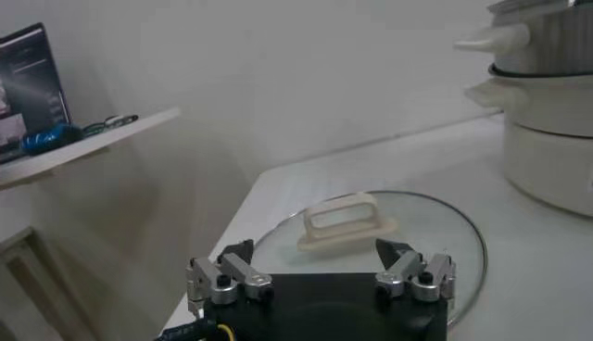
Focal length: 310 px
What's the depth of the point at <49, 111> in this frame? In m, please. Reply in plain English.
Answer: The scene depth at the point at <49, 111> is 0.661 meters.
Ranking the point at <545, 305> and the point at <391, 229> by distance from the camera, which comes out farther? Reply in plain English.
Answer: Of the two, the point at <545, 305> and the point at <391, 229>, the farther is the point at <391, 229>.
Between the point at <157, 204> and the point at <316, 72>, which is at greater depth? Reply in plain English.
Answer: Between the point at <157, 204> and the point at <316, 72>, the greater distance from the camera belongs to the point at <157, 204>.
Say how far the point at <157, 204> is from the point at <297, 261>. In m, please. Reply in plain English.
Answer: Measured in 3D, the distance from the point at <157, 204> to the point at <297, 261> is 0.620 meters.
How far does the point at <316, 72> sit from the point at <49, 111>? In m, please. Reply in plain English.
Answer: The real-world distance between the point at <49, 111> and the point at <316, 72> is approximately 0.592 meters.
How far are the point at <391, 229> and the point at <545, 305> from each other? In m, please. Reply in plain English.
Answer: Going straight from the point at <391, 229> to the point at <545, 305> covers 0.141 meters.
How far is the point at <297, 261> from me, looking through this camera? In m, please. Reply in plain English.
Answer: The camera sees the point at <297, 261> at a depth of 0.378 meters.
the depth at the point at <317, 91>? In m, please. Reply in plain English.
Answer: The distance between the lens and the point at <317, 91> is 0.684 meters.
